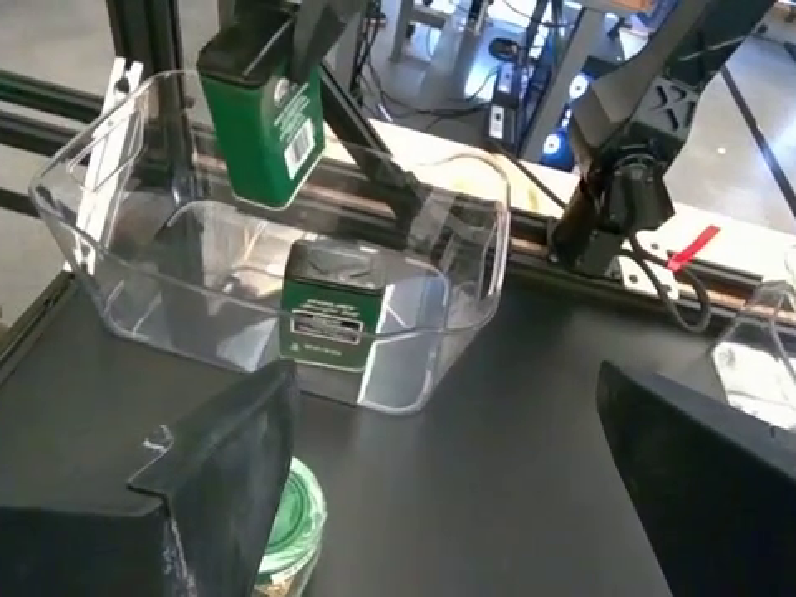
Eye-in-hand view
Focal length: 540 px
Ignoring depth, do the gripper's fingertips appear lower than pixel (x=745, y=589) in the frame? no
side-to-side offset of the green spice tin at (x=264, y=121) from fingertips 0.075 m to the left
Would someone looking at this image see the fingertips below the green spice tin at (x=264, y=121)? yes
